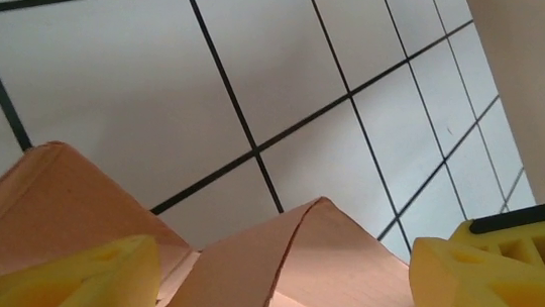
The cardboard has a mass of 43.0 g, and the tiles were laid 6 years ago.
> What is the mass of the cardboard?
The cardboard has a mass of 43.0 g.
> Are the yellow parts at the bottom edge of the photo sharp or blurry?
Slightly blurry
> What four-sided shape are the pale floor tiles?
Rectangular
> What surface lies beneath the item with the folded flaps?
A white tiled surface
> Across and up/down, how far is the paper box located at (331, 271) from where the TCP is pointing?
Right by 0.5 in, down by 0.8 in.
